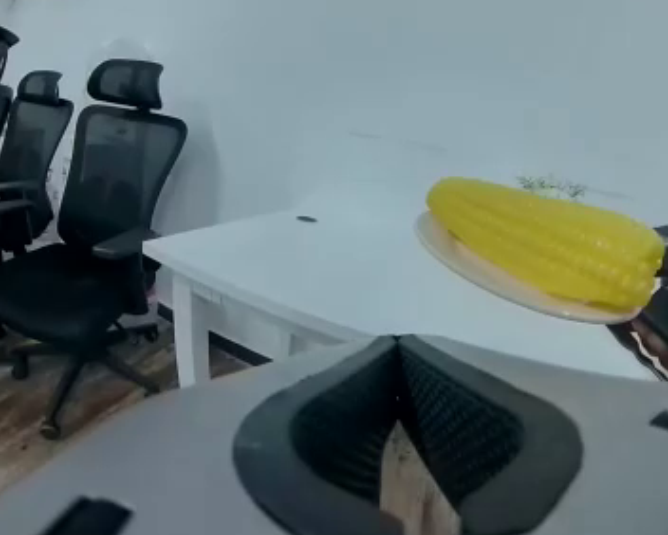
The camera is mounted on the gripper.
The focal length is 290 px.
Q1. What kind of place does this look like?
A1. An office with white desks

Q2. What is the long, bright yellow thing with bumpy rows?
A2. It looks like an ear of corn.

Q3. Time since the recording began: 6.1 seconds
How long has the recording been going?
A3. It has been going for 6.1 seconds.

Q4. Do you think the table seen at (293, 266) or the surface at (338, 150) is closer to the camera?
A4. It's the table seen at (293, 266).

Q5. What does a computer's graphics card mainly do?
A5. It mainly produces the images shown on the screen.

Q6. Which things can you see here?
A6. Corn, a plate, desks, office chairs, gripper fingers

